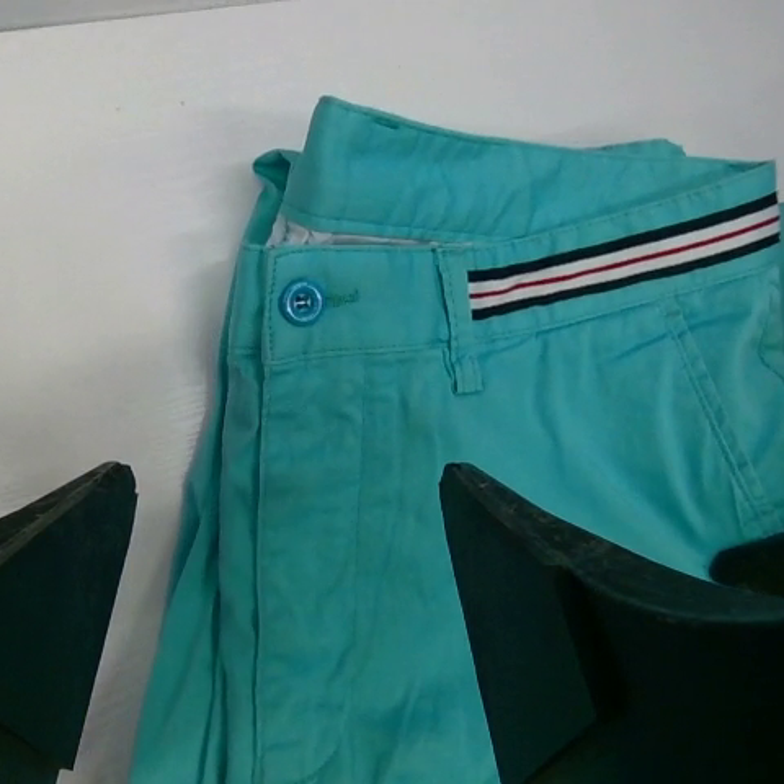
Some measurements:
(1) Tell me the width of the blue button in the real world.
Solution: 0.015 m.
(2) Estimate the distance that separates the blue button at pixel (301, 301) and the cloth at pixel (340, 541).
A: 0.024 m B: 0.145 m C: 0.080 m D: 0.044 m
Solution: C: 0.080 m
